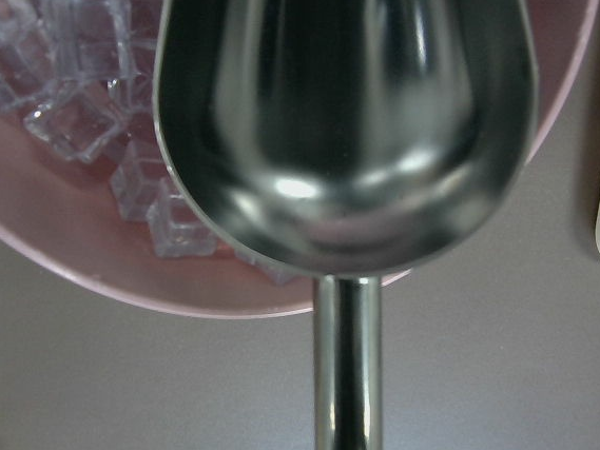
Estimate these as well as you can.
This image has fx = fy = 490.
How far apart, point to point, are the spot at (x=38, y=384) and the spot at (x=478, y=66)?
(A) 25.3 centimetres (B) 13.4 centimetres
(A)
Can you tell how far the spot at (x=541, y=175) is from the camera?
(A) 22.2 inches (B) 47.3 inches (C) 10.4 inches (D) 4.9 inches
(C)
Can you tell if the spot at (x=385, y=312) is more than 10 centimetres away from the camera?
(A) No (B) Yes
(B)
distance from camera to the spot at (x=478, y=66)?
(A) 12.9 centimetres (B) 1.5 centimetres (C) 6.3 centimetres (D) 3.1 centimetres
(A)
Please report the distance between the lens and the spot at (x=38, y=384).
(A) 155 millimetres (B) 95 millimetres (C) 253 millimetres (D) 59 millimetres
(C)
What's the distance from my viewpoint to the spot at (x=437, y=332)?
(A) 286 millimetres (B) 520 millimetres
(A)
